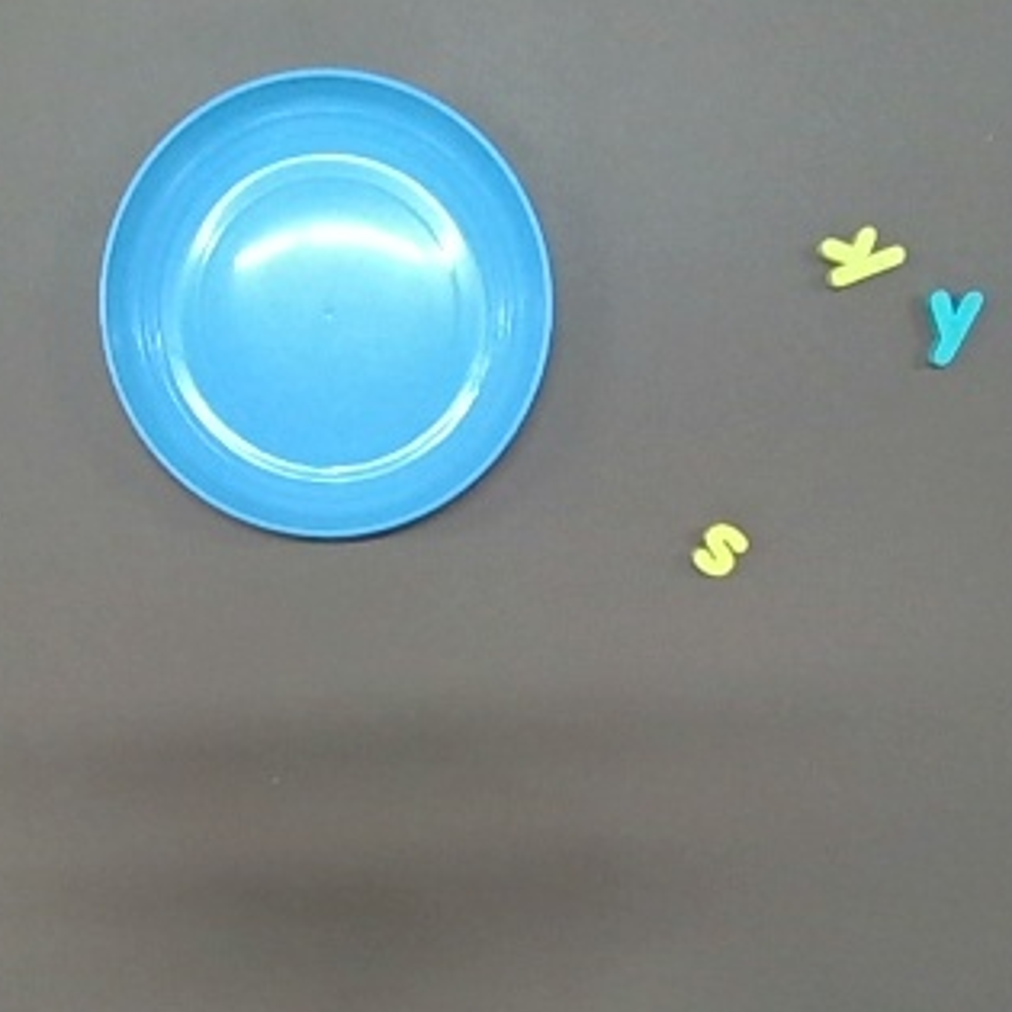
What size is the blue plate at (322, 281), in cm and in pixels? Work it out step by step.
Real size ≈ 19.6 cm
Edge pixels: (326, 72), (326, 534)
Apparent size = 534 - 72 = 462 px
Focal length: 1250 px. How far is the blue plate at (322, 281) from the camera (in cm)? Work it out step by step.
Distance = focal length · real size / apparent size = 1250 · 19.6 / 462 = 53.0 cm
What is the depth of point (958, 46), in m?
0.532
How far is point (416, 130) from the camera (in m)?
0.534
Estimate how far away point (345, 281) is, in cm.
55.5
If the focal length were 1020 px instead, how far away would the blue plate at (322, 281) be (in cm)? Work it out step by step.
Distance = focal length · real size / apparent size = 1020 · 19.6 / 462 = 43.3 cm
